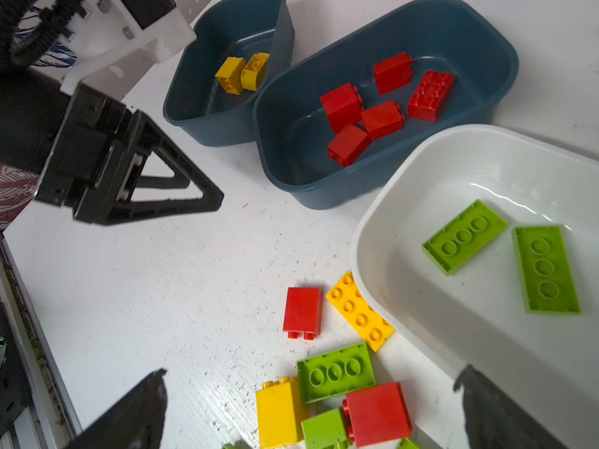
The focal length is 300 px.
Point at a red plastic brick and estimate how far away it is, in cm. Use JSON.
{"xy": [374, 407], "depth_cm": 21.2}
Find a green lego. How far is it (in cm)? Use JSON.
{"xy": [474, 228], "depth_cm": 25.3}
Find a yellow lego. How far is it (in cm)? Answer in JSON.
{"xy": [344, 296], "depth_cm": 27.3}
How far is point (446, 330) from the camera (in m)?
0.24
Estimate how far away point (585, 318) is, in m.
0.21
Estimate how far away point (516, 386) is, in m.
0.21
